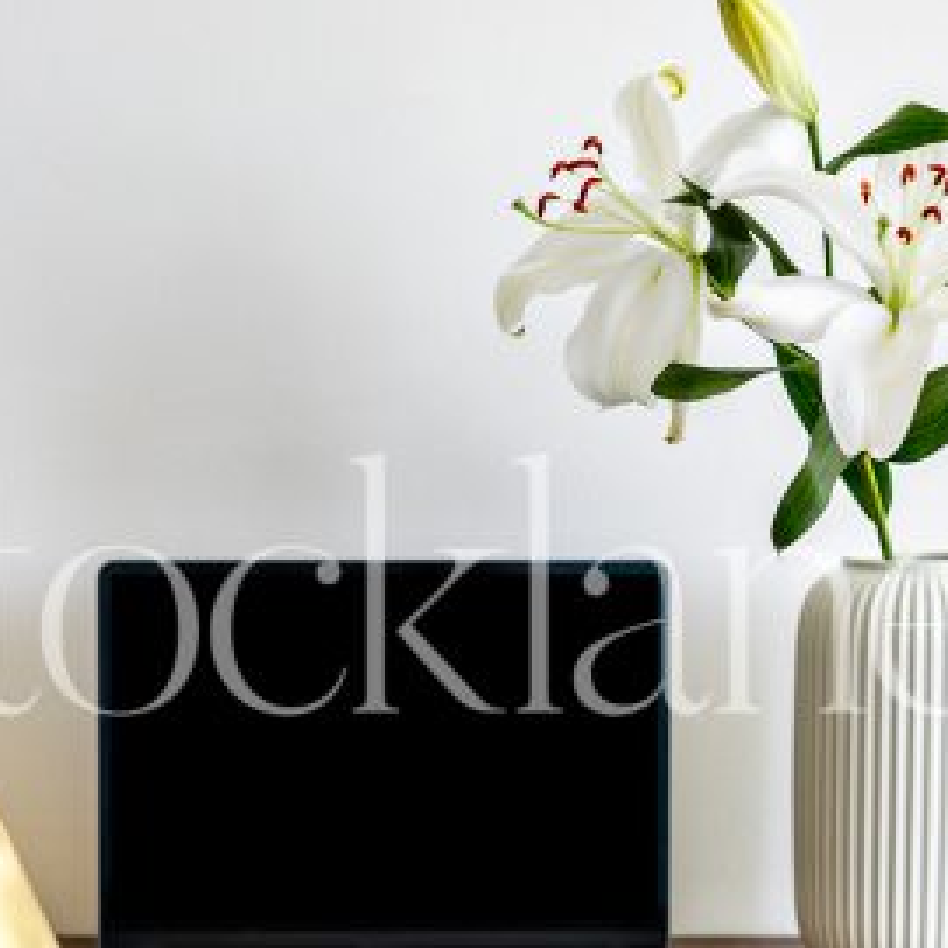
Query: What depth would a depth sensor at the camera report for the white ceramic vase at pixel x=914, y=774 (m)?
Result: 1.79
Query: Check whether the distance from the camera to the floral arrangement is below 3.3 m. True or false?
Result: true
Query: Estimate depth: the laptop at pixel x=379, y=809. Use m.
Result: 1.86
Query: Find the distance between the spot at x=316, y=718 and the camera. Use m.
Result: 1.86
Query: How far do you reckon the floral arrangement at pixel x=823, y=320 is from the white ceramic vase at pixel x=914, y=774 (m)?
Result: 0.25
